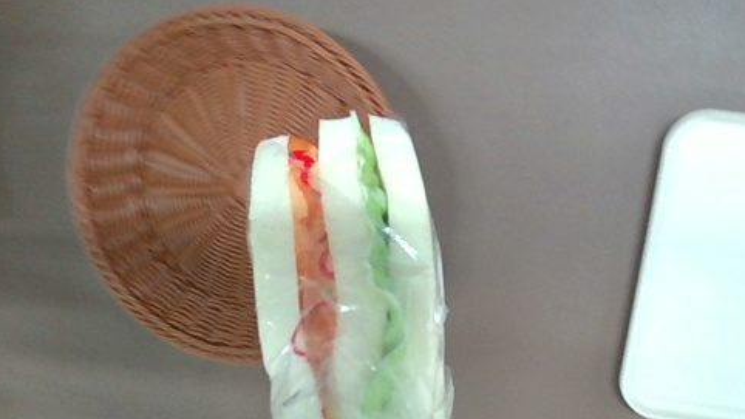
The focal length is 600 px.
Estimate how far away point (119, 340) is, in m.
0.588
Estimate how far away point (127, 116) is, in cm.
51.2
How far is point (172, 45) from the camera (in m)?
0.486
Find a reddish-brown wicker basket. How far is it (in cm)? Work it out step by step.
Location: (217, 81)
Edges: (128, 311), (285, 14)
Apparent span = √((285 - 128)² + (311 - 14)²) = 336 px
Real span ≈ 28.4 cm
Depth = focal length · real span / apparent span = 600 · 28.4 / 336 = 50.7 cm
